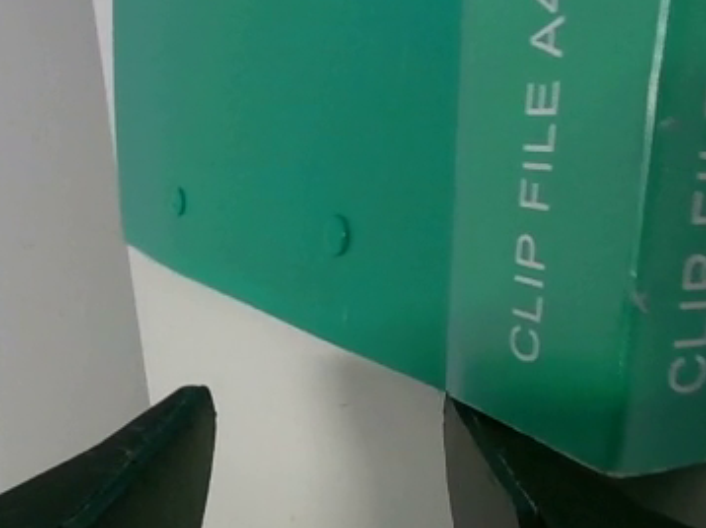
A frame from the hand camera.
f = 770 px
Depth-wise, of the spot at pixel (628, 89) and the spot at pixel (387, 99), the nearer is the spot at pixel (628, 89).
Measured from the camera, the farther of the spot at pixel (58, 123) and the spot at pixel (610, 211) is the spot at pixel (58, 123).
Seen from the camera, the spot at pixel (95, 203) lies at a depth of 16.5 inches.
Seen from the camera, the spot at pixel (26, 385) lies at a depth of 15.2 inches.
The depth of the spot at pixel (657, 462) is 3.8 inches.
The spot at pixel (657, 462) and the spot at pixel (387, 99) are 3.1 inches apart.
